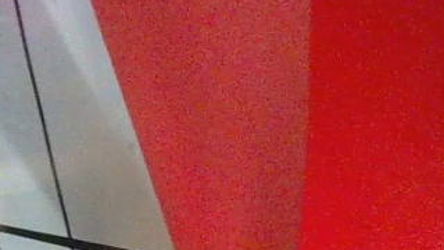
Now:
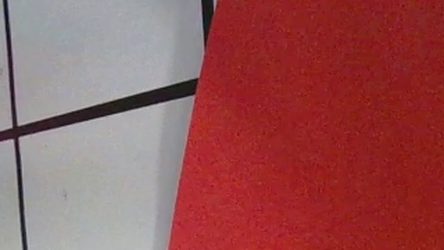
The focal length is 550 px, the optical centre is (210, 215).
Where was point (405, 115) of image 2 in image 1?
out of view
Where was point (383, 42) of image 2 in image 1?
out of view
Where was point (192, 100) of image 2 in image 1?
out of view
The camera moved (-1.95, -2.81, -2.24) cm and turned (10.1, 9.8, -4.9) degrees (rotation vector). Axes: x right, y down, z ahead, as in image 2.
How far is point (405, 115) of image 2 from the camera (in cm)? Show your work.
Match in image 1: out of view, so can't triangulate
Depth by eye ≈ 10.2 cm
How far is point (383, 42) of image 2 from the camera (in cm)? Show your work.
Match in image 1: out of view, so can't triangulate
Depth by eye ≈ 10.3 cm
